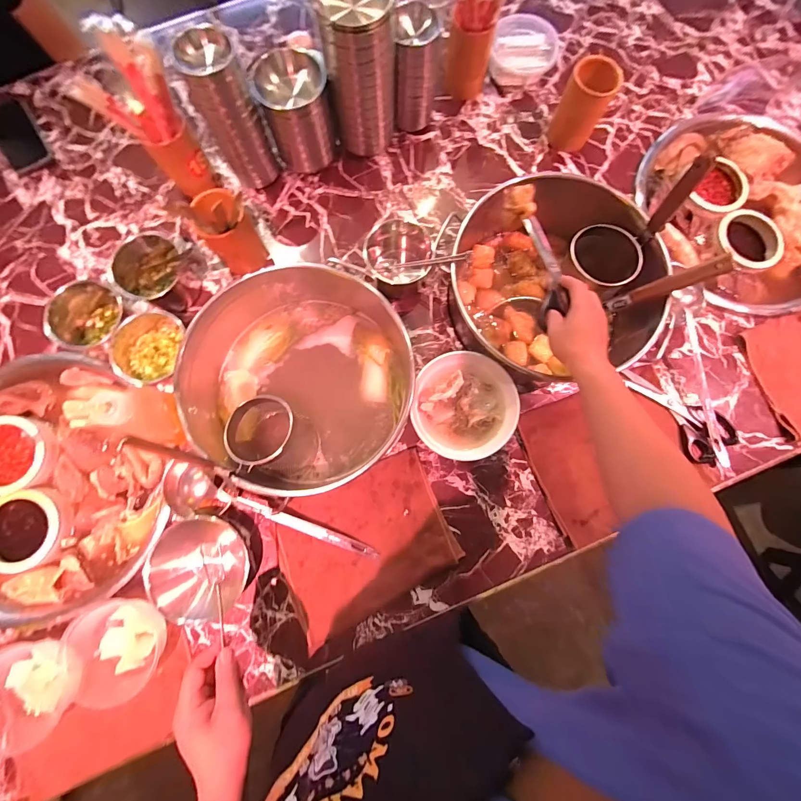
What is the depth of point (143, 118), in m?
0.549
